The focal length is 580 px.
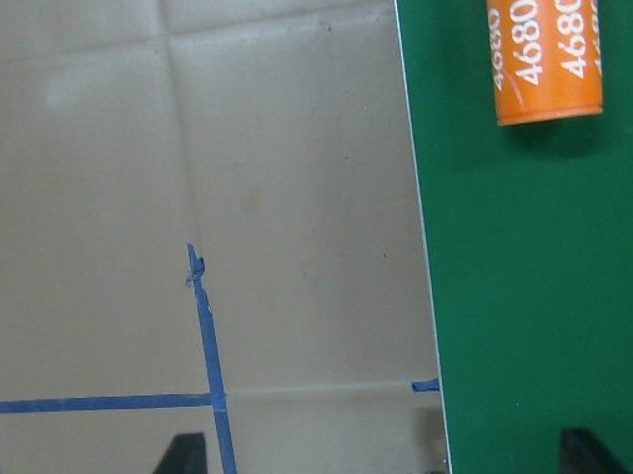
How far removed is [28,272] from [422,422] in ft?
0.99

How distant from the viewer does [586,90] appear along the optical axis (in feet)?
0.81

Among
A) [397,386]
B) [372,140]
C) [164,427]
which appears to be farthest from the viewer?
[164,427]

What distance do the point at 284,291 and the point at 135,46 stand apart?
0.622 feet

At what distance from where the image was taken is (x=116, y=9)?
383 mm

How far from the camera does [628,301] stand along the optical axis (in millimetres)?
283

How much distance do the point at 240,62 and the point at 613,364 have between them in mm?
281

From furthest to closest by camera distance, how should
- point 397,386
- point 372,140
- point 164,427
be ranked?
1. point 164,427
2. point 397,386
3. point 372,140

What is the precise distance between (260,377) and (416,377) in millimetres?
109

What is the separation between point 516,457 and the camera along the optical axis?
307 mm

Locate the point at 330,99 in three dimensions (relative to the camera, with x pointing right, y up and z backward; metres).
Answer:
(0.009, 0.088, -0.365)

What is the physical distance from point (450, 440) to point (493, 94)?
18.5 cm

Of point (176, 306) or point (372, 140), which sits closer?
point (372, 140)

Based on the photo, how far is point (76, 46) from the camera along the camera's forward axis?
39.3cm

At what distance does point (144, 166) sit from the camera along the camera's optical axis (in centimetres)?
39.8

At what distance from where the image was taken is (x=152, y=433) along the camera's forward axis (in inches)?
16.97

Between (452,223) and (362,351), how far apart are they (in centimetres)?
13.3

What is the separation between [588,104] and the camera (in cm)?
24.9

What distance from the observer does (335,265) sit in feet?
1.25

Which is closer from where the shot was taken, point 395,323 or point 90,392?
point 395,323

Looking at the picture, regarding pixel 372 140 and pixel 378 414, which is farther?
pixel 378 414

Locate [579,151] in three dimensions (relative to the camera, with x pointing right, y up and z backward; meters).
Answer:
(0.128, 0.042, -0.275)

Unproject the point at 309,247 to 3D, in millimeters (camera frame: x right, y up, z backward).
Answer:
(-5, -7, -384)
